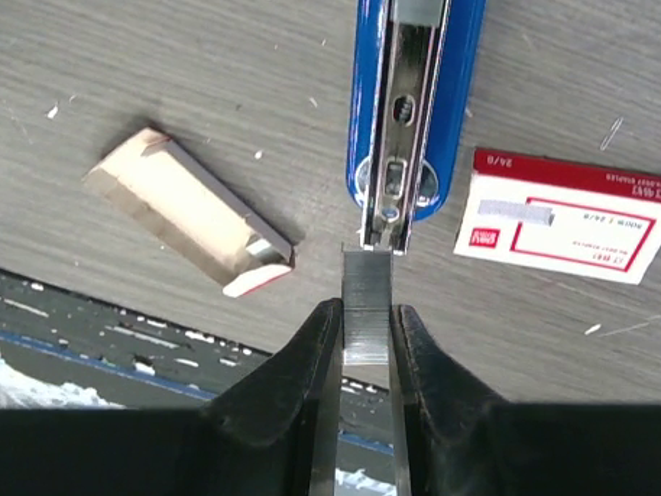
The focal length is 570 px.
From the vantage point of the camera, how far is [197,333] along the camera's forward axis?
30.8 cm

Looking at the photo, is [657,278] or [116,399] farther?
[116,399]

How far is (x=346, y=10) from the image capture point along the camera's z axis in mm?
165

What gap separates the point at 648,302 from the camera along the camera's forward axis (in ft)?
0.727

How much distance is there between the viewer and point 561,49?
0.158 meters

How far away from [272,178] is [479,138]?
0.079 meters

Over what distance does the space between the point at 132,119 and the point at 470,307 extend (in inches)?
6.16

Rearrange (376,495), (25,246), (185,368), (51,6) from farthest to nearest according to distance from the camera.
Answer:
(376,495) → (185,368) → (25,246) → (51,6)

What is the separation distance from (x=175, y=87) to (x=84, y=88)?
0.117 ft

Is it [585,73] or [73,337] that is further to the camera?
[73,337]

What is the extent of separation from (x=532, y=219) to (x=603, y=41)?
0.062 metres

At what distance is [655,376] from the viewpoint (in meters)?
0.253

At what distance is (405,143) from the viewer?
0.518 ft

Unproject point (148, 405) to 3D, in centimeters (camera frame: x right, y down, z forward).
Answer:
(-11.5, 10.0, 37.1)

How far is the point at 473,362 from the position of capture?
27.5 centimetres

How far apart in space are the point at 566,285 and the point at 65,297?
249 mm

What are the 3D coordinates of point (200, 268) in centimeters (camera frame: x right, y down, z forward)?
(-5.6, 0.9, 25.4)

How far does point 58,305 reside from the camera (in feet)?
1.034

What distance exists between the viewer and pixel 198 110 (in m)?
0.203

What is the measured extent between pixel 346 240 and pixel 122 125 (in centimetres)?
9.6

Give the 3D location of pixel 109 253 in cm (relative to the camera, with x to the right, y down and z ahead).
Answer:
(-10.3, 0.3, 27.3)

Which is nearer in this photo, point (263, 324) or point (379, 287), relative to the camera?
point (379, 287)

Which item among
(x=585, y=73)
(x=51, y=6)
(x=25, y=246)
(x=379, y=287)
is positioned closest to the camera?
(x=379, y=287)
